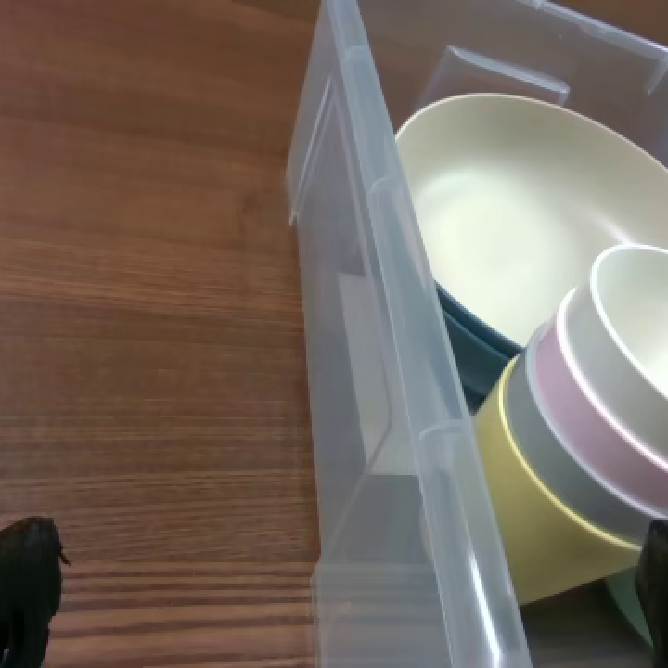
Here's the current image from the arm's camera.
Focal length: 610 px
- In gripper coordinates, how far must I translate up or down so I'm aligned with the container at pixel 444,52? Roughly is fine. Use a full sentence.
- The gripper's vertical error to the container at pixel 444,52, expressed in its own frame, is 0.07 m up.
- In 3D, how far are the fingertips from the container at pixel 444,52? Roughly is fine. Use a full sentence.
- Measured at the fingertips, my distance to the container at pixel 444,52 is 0.34 m.
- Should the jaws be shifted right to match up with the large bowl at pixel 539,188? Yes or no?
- yes
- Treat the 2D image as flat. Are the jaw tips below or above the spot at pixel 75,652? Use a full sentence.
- The jaw tips appear above the spot at pixel 75,652 in the 2D image.
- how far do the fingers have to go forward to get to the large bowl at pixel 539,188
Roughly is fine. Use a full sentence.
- Looking down the gripper's axis, the fingertips are behind the large bowl at pixel 539,188 by 0.31 m.
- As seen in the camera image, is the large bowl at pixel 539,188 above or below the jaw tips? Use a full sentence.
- In the camera image, the large bowl at pixel 539,188 is above the jaw tips.
